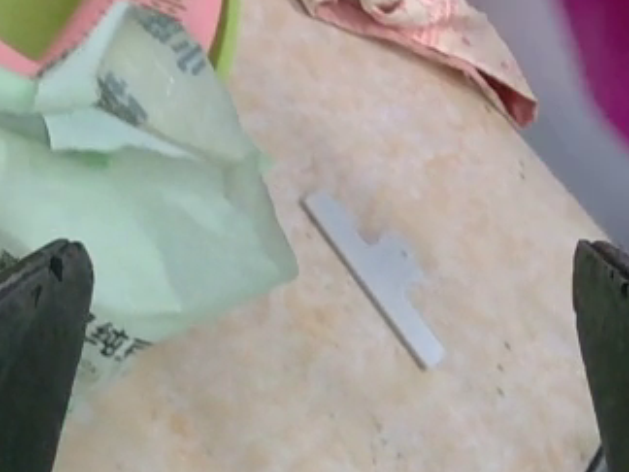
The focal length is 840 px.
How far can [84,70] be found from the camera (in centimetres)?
24.6

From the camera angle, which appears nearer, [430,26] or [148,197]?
[148,197]

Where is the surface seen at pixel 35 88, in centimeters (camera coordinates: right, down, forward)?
(-8.0, -4.2, 23.8)

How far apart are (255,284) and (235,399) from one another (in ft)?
0.740

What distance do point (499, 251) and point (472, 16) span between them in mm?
266

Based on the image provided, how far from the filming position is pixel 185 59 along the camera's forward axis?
332 millimetres

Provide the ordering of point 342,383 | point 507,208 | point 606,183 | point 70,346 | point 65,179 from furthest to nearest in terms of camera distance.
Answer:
point 606,183
point 507,208
point 342,383
point 65,179
point 70,346

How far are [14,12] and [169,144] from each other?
0.353m

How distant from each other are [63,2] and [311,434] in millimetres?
340

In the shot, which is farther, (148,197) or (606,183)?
(606,183)

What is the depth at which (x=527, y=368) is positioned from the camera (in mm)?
660

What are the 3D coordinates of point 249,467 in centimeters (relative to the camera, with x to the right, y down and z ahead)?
(-3.6, 12.7, 48.1)

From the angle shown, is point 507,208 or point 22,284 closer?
point 22,284

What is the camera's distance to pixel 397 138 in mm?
727

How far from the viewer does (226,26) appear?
0.543 meters

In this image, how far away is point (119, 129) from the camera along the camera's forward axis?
249 millimetres

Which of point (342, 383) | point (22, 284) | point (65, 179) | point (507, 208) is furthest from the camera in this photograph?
point (507, 208)

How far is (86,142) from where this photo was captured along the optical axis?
24.4 cm

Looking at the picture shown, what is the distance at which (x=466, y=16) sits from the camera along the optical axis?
834mm

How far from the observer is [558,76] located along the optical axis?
881 mm

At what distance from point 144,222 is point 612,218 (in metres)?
0.740

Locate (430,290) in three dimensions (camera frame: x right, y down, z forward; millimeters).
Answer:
(88, 40, 646)

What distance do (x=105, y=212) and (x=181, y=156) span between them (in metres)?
0.029
